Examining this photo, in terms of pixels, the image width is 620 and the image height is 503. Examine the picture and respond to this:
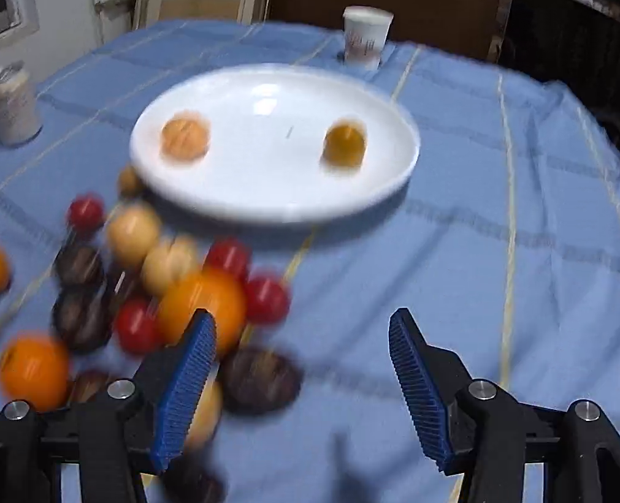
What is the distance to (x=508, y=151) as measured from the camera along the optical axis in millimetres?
385

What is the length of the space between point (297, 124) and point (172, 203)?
157 mm

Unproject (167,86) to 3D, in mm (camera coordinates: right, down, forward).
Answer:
(-190, -217, 441)

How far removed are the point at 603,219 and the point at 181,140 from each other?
421 mm

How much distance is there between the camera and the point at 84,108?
0.399 metres

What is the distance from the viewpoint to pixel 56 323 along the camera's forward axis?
187mm

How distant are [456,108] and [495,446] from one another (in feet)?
1.575

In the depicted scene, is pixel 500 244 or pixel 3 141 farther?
pixel 3 141

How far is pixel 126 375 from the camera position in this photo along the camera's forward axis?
19.1cm

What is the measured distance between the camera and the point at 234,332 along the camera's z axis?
7.60 inches

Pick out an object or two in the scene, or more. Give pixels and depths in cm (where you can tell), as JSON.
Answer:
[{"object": "drink can", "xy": [12, 110], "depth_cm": 30.5}, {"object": "paper cup", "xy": [367, 40], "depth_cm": 47.8}, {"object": "pale orange fruit", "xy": [186, 138], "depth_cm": 29.4}, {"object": "white plate", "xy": [253, 196]}]

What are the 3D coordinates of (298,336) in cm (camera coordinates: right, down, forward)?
(-0.7, 5.0, 22.1)

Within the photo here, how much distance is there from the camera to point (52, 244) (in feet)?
0.815

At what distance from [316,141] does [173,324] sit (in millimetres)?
232

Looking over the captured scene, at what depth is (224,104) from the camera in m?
0.377

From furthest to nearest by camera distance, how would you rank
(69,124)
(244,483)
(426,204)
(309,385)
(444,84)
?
(444,84), (69,124), (426,204), (309,385), (244,483)

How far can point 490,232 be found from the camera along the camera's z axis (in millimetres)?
291

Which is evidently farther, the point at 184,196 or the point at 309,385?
the point at 184,196
